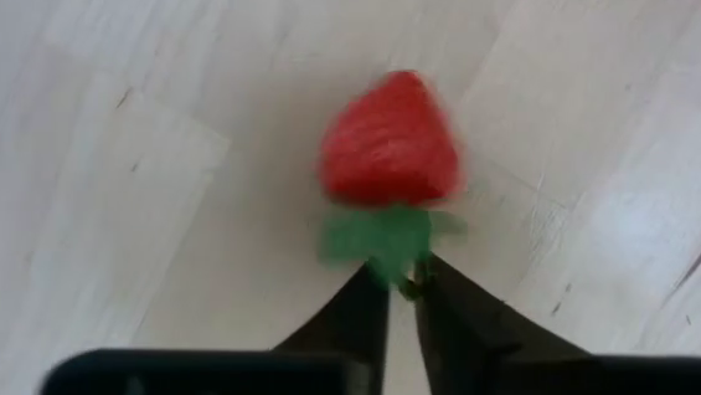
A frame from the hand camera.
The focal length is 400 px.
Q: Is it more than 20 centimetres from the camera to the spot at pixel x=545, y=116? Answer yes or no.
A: No
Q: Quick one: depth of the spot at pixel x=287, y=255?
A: 10.6 centimetres
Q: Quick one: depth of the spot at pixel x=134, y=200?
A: 9.7 centimetres
